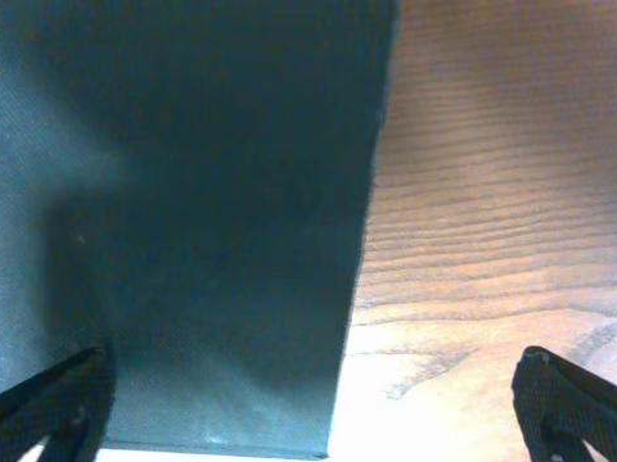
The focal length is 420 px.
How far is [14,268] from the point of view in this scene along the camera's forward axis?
0.544ft

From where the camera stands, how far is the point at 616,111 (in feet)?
0.656

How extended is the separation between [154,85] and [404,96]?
107mm

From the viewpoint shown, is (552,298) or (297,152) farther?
(552,298)

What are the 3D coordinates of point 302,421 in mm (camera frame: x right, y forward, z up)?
(-3, 187, -86)

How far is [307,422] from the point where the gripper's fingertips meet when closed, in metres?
0.106

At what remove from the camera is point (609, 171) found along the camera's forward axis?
0.201m

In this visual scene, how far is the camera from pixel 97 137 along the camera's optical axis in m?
0.166

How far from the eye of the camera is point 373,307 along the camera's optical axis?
0.191 m

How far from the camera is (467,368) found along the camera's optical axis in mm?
198

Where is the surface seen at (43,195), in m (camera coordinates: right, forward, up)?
(-0.106, 0.165, 0.014)

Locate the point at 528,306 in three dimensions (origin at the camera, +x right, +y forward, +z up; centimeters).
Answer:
(10.6, 20.0, -3.6)

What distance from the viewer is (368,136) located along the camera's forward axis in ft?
0.604

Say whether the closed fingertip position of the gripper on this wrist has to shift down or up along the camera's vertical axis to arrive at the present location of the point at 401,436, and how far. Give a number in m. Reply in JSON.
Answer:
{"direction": "down", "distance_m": 0.063}

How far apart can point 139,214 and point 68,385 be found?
3.90 inches

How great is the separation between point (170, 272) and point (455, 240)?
0.128 m

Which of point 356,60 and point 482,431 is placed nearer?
point 356,60

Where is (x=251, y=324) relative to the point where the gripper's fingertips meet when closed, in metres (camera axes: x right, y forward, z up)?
(-0.025, 0.084, -0.005)

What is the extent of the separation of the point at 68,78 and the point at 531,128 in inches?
7.97

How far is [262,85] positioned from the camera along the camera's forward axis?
17.2 cm

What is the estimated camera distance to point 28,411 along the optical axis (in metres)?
0.070

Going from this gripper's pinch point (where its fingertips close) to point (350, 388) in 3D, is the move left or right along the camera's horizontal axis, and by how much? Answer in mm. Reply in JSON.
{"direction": "right", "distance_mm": 19}

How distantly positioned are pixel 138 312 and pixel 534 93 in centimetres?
20.3

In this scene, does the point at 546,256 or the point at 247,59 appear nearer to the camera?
the point at 247,59
